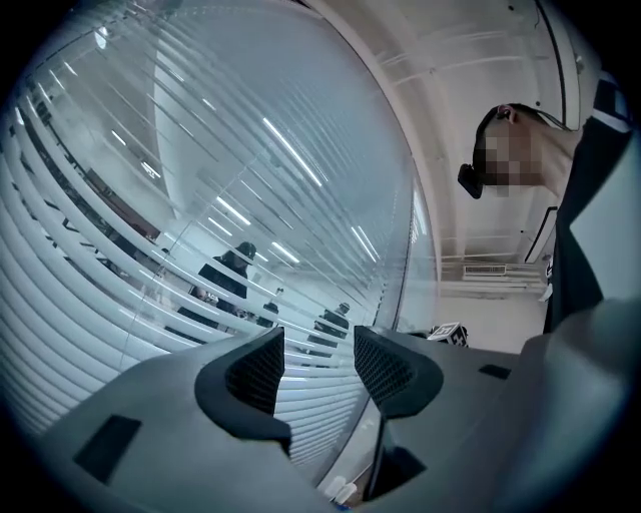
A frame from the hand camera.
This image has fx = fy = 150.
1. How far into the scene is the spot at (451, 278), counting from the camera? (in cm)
About 271.8 cm.
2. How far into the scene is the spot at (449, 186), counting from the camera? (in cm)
About 168.3 cm.
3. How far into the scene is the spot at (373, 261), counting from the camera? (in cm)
About 36.9 cm.
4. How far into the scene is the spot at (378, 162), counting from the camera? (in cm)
About 42.2 cm.
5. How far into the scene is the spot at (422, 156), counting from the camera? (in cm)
About 157.4 cm.
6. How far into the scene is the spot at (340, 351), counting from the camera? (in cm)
About 28.4 cm.
